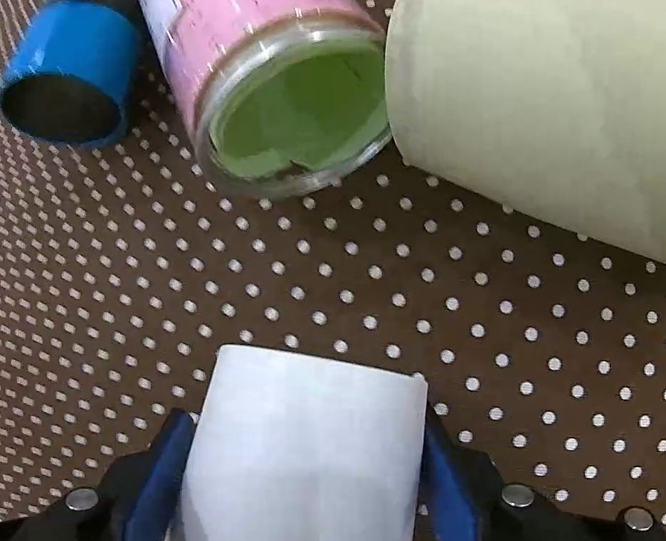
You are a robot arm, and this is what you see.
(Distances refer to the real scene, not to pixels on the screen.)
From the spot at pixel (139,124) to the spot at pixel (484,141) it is 17.4 cm.
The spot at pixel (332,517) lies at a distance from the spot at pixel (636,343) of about 11.3 cm.
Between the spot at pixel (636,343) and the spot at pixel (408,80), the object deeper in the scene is the spot at pixel (636,343).
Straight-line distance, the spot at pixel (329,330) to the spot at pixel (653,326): 11.4 cm.
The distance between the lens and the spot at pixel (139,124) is 19.8 cm.
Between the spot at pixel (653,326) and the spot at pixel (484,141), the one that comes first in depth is the spot at pixel (484,141).
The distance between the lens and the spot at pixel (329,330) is 14.8 cm.
